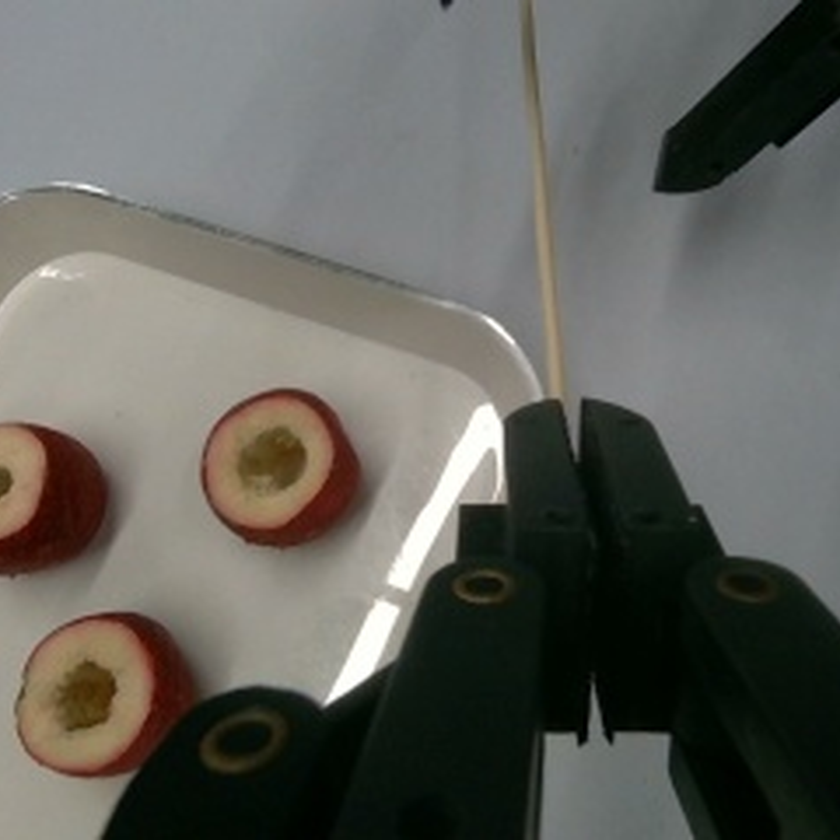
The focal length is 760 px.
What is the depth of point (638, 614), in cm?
7.5
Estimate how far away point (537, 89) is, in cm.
19.0
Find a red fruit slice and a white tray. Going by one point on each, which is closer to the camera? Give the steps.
Red fruit slice: at (278, 463), depth ≈ 14.9 cm
White tray: at (92, 320), depth ≈ 18.2 cm
Comparison: 14.9 < 18.2
Closer: red fruit slice
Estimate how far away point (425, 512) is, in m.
0.160
